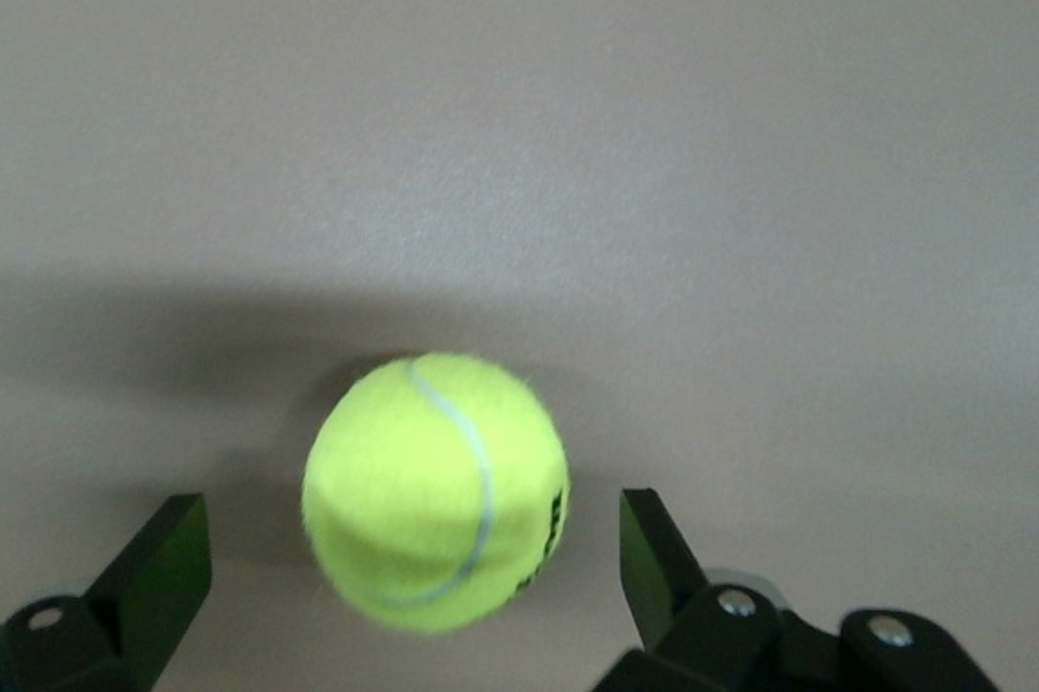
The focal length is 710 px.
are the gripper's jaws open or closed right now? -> the gripper is open.
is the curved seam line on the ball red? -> whitish
I'm wondering whether the fuzzy yellow-green tennis ball at [435, 489] is less wide than 4 centimeters. -> No.
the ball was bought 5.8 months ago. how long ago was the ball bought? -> it was bought 5.8 months ago.
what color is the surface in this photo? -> gray
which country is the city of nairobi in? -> nairobi is in kenya.
